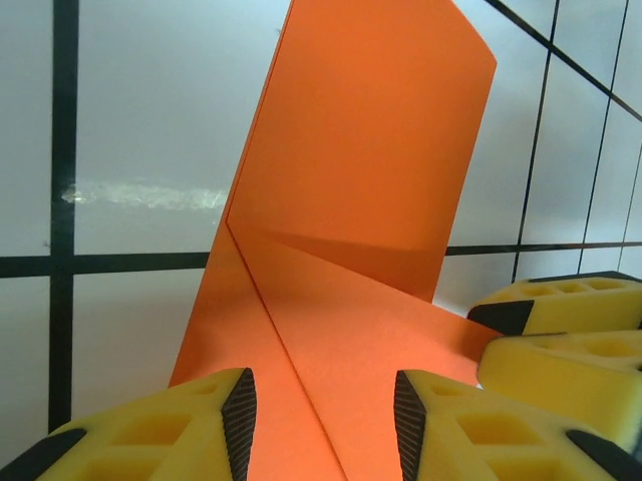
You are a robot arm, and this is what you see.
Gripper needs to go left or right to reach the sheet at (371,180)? My answer: right.
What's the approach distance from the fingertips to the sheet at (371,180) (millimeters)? Approximately 54 millimeters.
